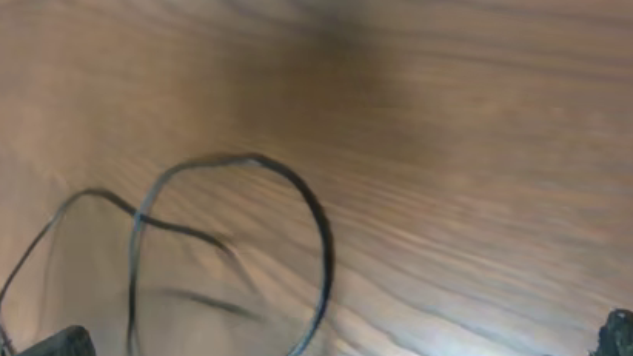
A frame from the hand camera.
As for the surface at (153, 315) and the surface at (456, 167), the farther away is the surface at (153, 315).
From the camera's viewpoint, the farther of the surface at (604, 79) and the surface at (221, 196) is the surface at (221, 196).
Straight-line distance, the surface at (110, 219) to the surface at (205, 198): 163mm.
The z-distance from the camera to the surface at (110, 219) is 540mm.
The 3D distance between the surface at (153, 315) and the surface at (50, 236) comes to 246mm.
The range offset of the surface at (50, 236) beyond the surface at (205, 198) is 193mm.
